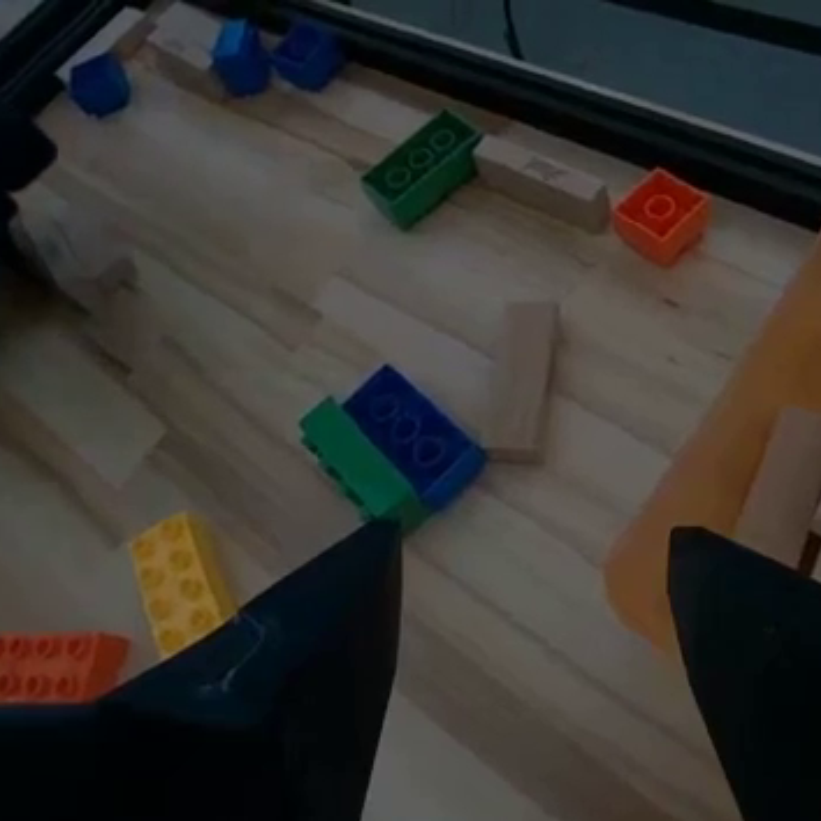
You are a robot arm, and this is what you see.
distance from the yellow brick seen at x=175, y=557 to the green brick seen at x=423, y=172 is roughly 0.23 m
